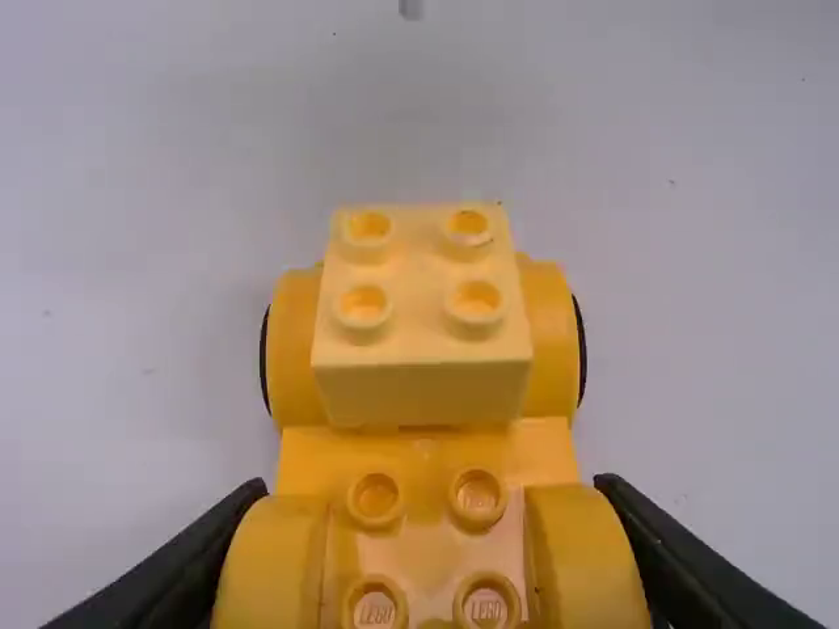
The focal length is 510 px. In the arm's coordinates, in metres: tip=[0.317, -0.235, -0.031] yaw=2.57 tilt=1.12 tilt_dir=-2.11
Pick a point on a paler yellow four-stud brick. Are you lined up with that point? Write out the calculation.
Paler yellow four-stud brick: pixel (422, 315)
Spot straight below the gripper: (433, 505)
Error right in the image ≈ 0.001 m
Error up in the image ≈ 0.017 m
Image right, in the arm's axes = (cos(yaw), sin(yaw)) = (cos(2.57), sin(2.57)) = (-0.841, 0.541)
Image up, in the arm's axes = (-sin(yaw), cos(yaw)) = (-0.541, -0.841)
Move = error right × image right + error up × image up = 0.001 × (-0.841, 0.541) + 0.017 × (-0.541, -0.841) = (-0.010, -0.014) m
Target = tip + move = (0.317, -0.235) + (-0.010, -0.014) = (0.307, -0.249) m
Distance to move = √((-0.010)² + (-0.014)²) = 0.017 m
Lined up (within 0.02 m)? 0.017 < 0.02, so yes
